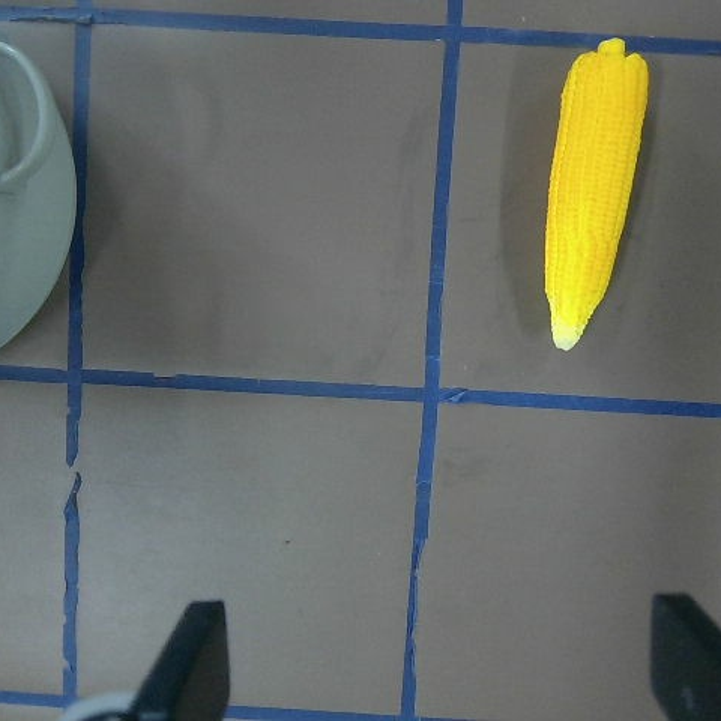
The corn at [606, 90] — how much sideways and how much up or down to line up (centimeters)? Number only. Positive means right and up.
(11.6, 19.0)
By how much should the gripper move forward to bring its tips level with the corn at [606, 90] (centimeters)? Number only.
27.0
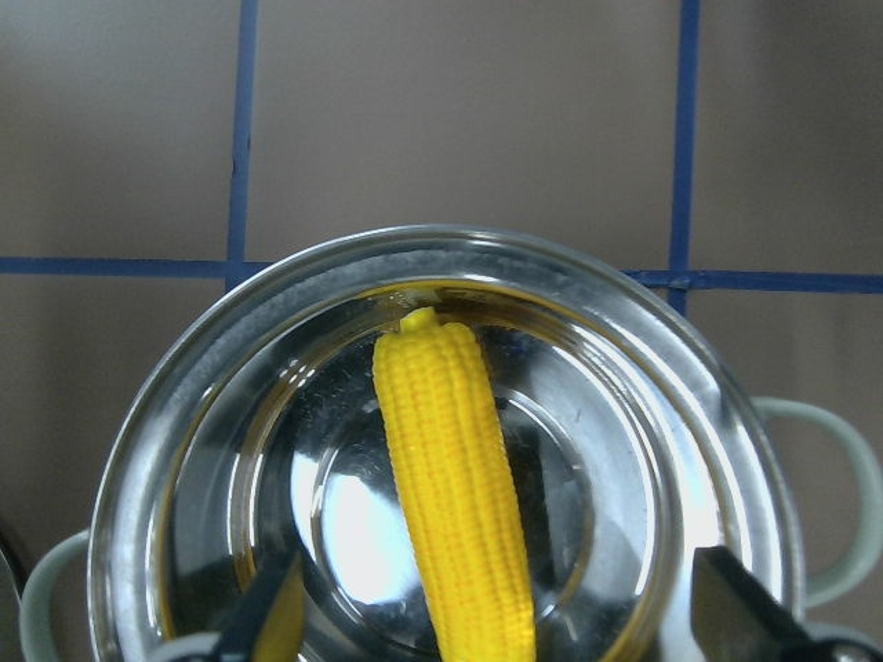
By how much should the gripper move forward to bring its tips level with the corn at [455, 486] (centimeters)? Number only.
9.2
